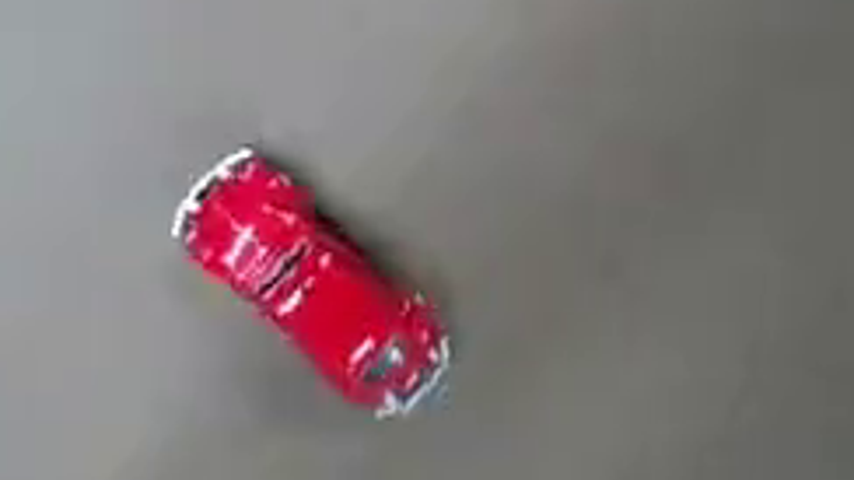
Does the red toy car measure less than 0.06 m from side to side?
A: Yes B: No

A

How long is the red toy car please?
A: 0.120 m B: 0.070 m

A

